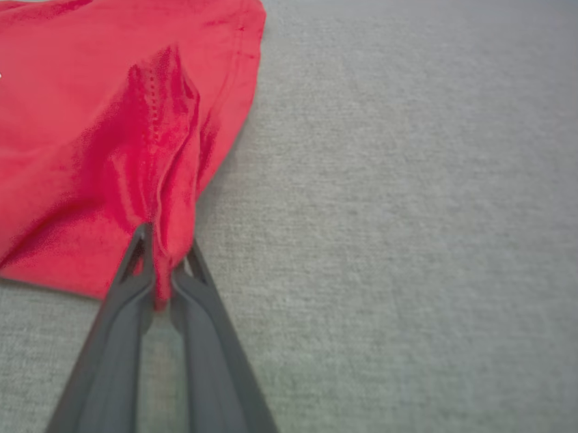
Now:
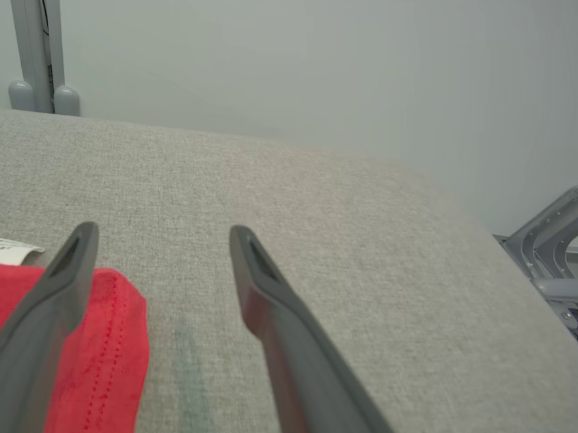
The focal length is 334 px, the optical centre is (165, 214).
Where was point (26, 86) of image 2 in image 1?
hidden
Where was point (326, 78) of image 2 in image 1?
out of view
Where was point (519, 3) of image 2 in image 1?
out of view
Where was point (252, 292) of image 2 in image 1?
on the gripper
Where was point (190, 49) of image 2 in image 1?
out of view
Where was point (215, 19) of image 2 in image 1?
out of view
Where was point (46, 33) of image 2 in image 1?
out of view
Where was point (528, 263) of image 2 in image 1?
out of view
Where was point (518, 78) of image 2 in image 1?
out of view
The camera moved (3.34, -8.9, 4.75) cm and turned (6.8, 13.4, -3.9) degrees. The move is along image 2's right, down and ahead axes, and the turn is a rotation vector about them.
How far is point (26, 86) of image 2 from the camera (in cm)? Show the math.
Match in image 1: hidden, so can't triangulate
Estimated depth ≈ 50.8 cm
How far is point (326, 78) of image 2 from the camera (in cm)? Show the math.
Match in image 1: out of view, so can't triangulate
Estimated depth ≈ 49.1 cm
